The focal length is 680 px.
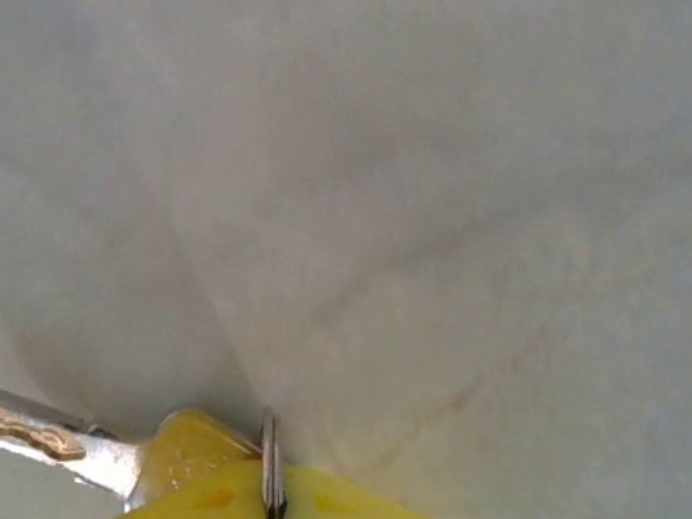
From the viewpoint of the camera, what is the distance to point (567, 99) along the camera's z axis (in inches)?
3.33

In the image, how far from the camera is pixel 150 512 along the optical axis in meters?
0.075

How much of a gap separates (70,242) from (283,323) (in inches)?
1.22

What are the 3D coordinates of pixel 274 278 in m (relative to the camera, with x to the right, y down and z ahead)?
(-0.009, 0.003, 0.090)

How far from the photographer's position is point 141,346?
92 millimetres

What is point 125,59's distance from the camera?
8.4 cm

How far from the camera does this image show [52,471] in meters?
0.096

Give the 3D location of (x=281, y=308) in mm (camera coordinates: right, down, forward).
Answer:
(-9, 6, 90)

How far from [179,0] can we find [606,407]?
7.5 centimetres

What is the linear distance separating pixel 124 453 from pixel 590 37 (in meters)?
0.080

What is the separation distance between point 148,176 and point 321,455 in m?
0.045

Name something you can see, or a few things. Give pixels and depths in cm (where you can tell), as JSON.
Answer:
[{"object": "pale marbled table", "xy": [496, 89], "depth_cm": 8.4}, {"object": "thin wire ring", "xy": [271, 453]}]

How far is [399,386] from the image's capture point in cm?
9.3

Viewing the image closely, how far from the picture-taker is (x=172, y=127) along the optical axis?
85mm

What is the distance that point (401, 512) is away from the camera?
7.8cm
